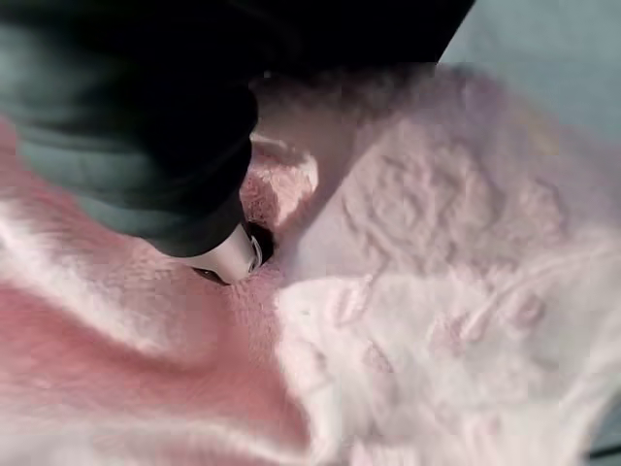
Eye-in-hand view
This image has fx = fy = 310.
- Is the surface at (555, 432) less than 58mm out from the lens? (yes/no)
- no
- Depth-wise, which is further back, the surface at (64, 69) or the surface at (531, 90)? Answer in a sentence.
- From the camera's viewpoint, the farther of the surface at (64, 69) and the surface at (531, 90) is the surface at (531, 90).
- In this image, which is closer: the surface at (116, 205) or the surface at (540, 99)? Answer in a sentence.
- Of the surface at (116, 205) and the surface at (540, 99), the shallower in depth is the surface at (116, 205).
